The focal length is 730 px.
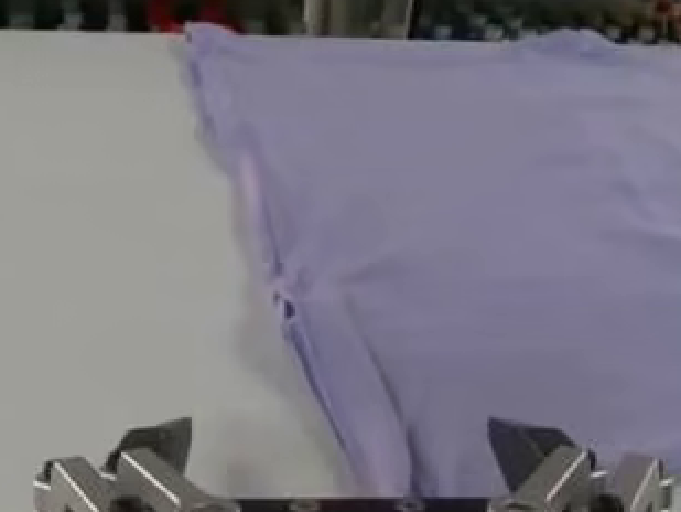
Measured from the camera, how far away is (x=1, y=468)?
0.755 feet

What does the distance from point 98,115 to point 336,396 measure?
0.25m

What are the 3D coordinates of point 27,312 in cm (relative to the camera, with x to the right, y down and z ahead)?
(-12.8, 2.3, 28.9)

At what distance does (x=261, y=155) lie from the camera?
416 millimetres

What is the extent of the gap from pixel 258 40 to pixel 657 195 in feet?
1.00

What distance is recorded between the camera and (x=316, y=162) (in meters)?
0.42

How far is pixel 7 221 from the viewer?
13.16 inches

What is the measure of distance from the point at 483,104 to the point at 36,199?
0.31 m

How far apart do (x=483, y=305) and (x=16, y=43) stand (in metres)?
0.38

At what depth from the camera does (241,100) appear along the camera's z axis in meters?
0.47

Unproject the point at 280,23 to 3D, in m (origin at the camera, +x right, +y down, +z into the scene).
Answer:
(-0.105, -0.401, 1.251)

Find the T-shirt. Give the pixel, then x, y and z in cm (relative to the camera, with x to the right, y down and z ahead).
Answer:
(607, 235), at (14.2, -1.1, 39.8)

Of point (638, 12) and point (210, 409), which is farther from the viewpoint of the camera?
point (638, 12)

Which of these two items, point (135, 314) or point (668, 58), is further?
point (668, 58)

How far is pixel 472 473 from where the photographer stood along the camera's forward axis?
0.826 ft

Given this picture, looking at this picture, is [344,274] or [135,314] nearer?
[135,314]

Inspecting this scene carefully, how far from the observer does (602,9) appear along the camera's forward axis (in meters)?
1.47

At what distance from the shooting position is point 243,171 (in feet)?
1.29
